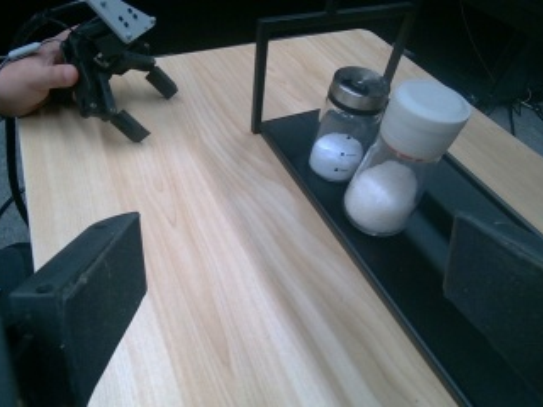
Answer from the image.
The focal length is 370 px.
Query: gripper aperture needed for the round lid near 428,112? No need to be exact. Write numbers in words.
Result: Five centimetres
